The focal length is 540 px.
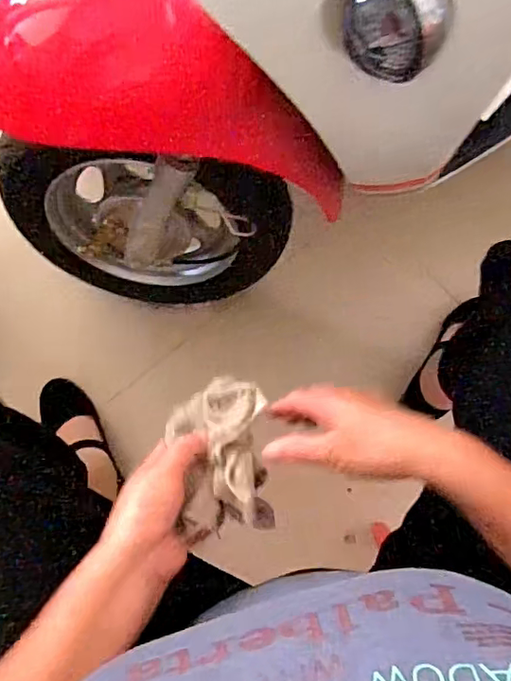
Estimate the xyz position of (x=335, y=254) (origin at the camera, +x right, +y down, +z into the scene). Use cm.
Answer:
(14.3, -15.4, 97.0)

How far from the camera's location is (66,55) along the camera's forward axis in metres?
0.552

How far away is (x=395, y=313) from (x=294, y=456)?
58.8cm

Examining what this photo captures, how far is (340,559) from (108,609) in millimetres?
577

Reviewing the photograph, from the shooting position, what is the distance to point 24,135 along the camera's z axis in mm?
586

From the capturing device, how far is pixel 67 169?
2.326 feet

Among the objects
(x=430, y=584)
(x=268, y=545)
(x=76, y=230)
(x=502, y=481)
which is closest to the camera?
(x=430, y=584)

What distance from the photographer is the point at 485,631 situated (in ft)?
0.746

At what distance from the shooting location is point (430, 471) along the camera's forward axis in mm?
370

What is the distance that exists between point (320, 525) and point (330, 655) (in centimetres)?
68.7

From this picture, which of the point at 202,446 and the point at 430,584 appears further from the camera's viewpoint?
the point at 202,446

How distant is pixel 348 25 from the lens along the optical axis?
13.18 inches

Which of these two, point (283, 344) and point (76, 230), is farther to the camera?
point (283, 344)

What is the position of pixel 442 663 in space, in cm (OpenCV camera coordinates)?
(7.4, 12.8, 21.4)

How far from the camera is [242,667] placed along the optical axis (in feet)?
0.774

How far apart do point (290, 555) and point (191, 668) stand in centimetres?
67.2

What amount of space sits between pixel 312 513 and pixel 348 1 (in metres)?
0.753

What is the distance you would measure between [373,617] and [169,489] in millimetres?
210

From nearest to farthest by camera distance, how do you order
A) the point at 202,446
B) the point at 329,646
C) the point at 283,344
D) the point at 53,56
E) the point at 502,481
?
the point at 329,646, the point at 502,481, the point at 202,446, the point at 53,56, the point at 283,344

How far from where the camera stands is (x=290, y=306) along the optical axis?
3.249 feet

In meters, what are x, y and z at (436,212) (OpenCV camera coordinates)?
(0.308, -0.218, 0.921)

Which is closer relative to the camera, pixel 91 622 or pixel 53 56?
pixel 91 622

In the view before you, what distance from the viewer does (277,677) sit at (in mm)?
227
